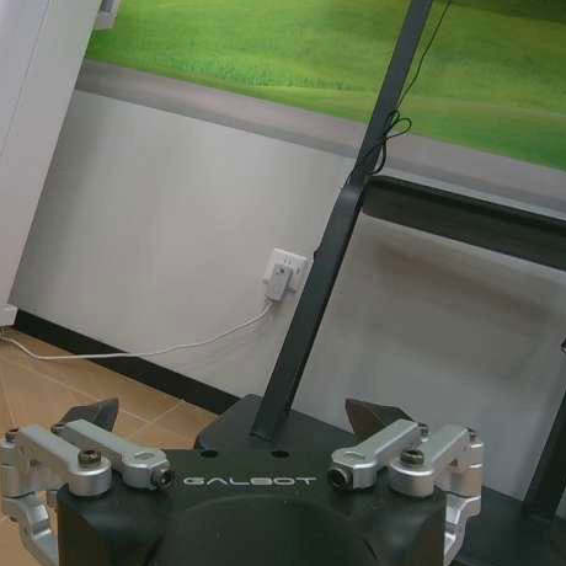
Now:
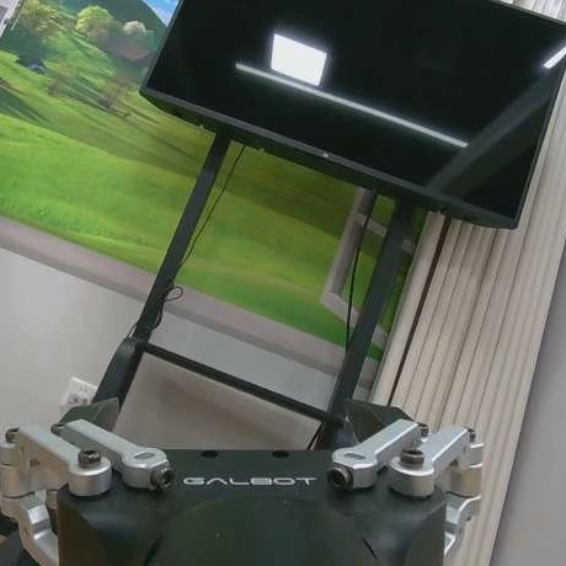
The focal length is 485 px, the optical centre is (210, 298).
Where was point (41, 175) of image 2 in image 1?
[220, 28]
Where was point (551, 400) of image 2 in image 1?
out of view
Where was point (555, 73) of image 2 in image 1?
out of view
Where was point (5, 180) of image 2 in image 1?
[182, 40]
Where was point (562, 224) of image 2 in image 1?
out of view
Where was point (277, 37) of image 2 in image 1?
out of view
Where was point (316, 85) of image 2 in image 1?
out of view
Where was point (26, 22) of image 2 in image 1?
out of view
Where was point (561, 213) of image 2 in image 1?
out of view
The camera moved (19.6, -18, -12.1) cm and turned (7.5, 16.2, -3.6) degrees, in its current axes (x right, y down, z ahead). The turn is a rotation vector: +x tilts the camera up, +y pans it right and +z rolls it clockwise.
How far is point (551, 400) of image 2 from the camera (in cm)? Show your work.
In image 1: out of view, so can't triangulate
Depth by eye: about 117.9 cm
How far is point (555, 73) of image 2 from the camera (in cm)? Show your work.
In image 1: out of view, so can't triangulate
Depth by eye: about 119.4 cm
